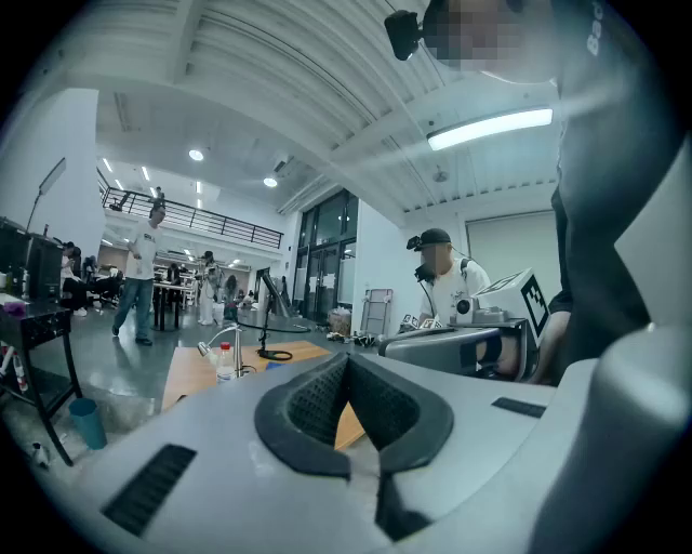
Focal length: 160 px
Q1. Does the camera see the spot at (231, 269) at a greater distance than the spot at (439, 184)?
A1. yes

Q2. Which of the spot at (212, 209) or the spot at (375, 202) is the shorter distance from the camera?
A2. spot at (375, 202)

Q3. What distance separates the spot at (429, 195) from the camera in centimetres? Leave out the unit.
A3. 245

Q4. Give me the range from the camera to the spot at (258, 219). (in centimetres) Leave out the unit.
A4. 570

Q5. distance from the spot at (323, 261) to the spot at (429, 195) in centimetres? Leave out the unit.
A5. 356

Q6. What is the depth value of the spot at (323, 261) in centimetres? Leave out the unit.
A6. 514

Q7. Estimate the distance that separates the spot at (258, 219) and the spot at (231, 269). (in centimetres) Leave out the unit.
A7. 223

